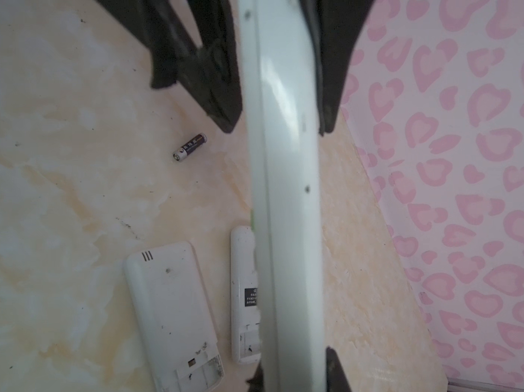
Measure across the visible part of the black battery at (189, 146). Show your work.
Real span ≈ 4.2 cm
Edges: (174, 159), (204, 135)
Apparent span = sqrt((204 - 174)^2 + (159 - 135)^2) = 38 px
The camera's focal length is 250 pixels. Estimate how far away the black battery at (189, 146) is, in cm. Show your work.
Depth = focal length * real span / apparent span = 250 * 4.2 / 38 = 27.6 cm
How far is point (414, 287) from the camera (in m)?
0.656
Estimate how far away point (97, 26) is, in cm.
22.7
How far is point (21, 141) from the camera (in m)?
0.175
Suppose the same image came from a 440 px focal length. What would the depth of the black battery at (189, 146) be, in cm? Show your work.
Depth = focal length * real span / apparent span = 440 * 4.2 / 38 = 48.6 cm
